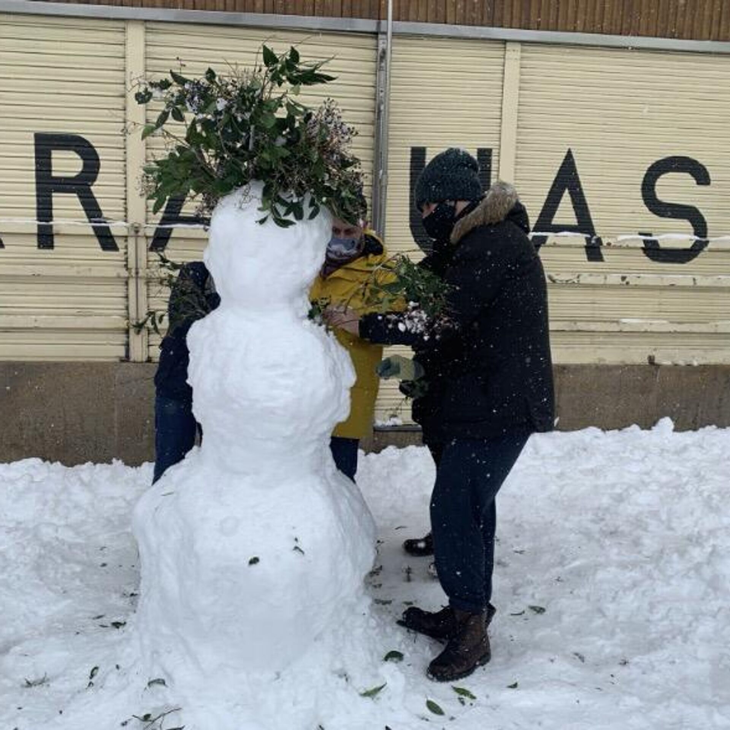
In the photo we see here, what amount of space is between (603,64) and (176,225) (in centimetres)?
343

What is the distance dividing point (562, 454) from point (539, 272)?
10.4 ft

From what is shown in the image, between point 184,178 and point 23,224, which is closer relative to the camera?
point 184,178

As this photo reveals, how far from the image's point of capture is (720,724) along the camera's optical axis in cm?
313

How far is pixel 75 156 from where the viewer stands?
604 centimetres

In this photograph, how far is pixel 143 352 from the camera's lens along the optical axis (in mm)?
6227

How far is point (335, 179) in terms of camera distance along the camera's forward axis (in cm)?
322

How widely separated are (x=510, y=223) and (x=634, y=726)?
77.5 inches

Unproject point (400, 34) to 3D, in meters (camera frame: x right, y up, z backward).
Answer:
(0.25, 2.38, -6.18)

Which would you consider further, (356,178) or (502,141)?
(502,141)

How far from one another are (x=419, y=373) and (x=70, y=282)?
3.50 meters

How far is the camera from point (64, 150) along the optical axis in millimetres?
6023

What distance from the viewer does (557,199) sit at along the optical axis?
21.8 feet

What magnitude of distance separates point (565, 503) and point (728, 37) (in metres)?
3.88

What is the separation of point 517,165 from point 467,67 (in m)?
0.81

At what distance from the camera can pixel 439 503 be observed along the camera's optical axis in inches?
139

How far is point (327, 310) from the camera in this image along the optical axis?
3.43 metres

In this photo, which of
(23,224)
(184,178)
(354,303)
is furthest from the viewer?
(23,224)

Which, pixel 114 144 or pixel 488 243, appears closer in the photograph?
pixel 488 243

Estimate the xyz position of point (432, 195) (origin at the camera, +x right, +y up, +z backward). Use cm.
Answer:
(29, 71, -361)

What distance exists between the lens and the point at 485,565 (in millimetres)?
3723

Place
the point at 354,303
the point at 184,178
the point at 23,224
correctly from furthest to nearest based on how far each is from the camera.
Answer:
the point at 23,224 > the point at 354,303 > the point at 184,178

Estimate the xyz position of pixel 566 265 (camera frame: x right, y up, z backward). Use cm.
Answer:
(158, 78, -669)
